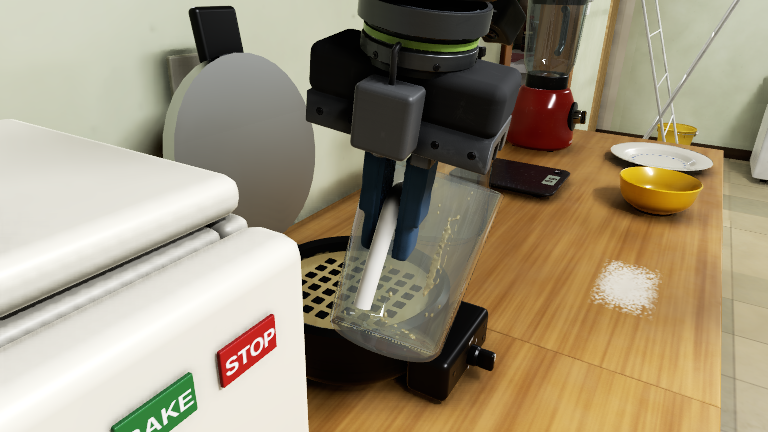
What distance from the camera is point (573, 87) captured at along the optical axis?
264.2 cm

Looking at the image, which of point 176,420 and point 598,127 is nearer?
point 176,420

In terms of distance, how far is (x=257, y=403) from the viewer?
265mm

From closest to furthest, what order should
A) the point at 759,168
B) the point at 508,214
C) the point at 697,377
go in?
the point at 697,377 → the point at 508,214 → the point at 759,168

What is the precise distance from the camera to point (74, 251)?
0.207 m

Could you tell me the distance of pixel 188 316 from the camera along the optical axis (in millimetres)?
213

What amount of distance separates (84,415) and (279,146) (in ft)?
1.598

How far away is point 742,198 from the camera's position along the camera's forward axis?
11.547ft

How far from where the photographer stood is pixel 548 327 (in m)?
0.641

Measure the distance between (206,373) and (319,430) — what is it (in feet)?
0.948

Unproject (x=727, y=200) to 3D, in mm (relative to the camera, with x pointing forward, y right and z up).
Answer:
(3480, 2267, 102)

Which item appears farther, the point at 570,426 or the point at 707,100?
the point at 707,100

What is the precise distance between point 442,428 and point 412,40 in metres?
0.371

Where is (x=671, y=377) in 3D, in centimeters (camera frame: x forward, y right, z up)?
(56.3, 30.7, -17.3)

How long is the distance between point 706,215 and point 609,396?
600 millimetres

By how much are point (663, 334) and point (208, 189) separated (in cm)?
58.4

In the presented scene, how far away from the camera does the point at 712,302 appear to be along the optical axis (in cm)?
70.1

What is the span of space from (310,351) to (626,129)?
4.821m

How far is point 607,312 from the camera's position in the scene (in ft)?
2.211

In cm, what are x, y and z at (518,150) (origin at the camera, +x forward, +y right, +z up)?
(133.3, 34.0, 16.6)

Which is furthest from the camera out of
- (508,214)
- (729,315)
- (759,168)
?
(759,168)

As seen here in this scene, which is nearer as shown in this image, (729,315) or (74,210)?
(74,210)

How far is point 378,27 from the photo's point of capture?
10.37 inches
